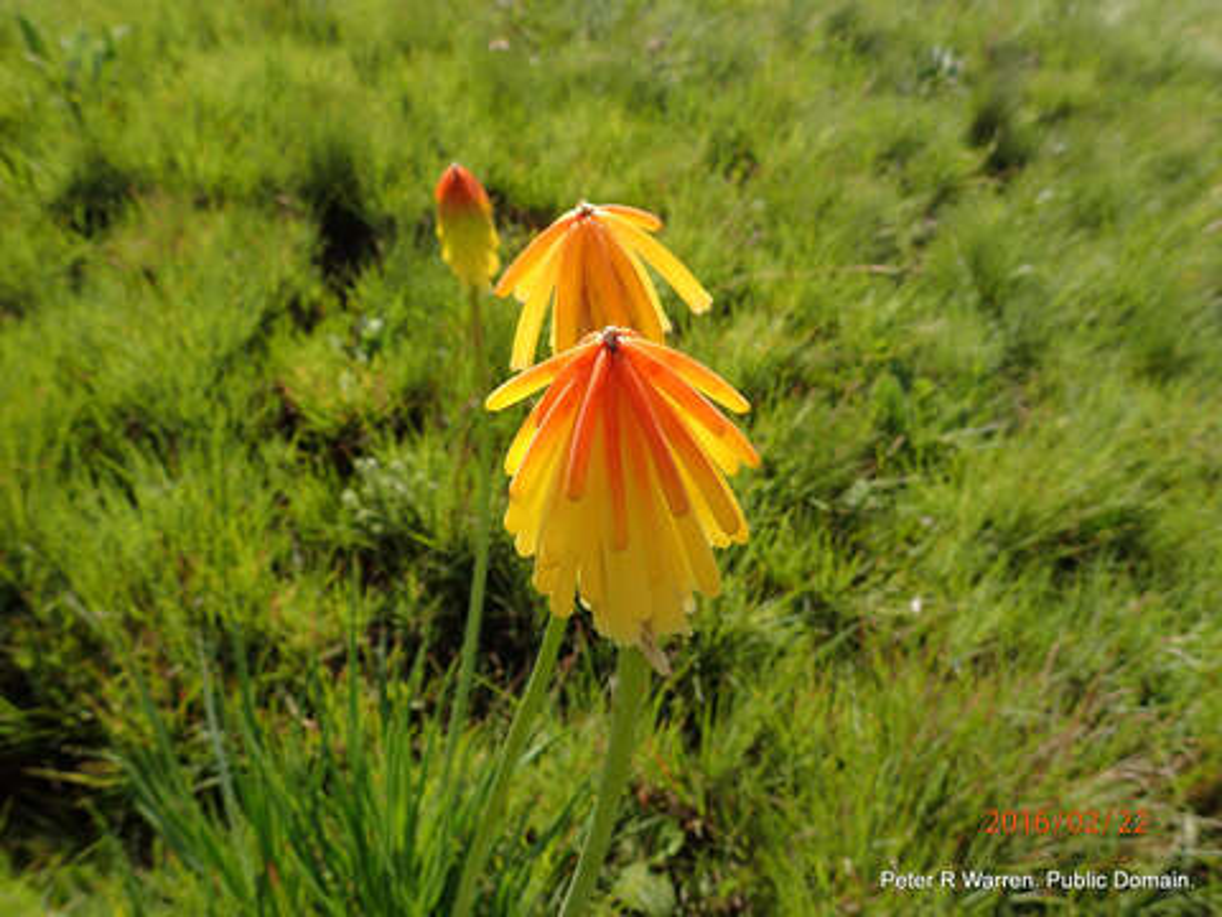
In camera coordinates, the drooping petal @ 696,375 has a depth of twenty-two centimetres.
The estimated depth of the second flower spike @ 594,278 from the camera is twenty-five centimetres.
Along the camera's viewing axis, the spot at 579,513 is twenty-one centimetres out.
The estimated depth of the spot at 607,240 from the camera is twenty-five centimetres.
